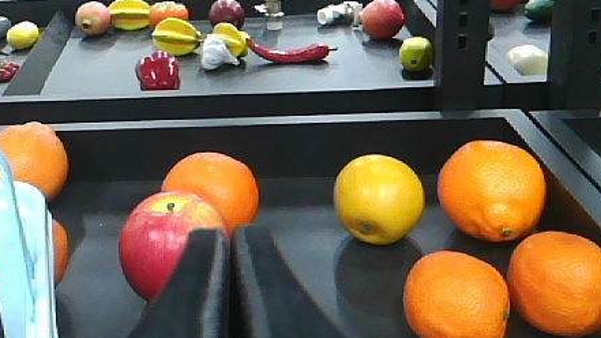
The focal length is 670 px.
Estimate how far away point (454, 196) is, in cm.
63.8
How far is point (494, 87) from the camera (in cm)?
86.8
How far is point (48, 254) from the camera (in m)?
0.40
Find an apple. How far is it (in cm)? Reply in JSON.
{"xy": [154, 232], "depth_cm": 55.8}
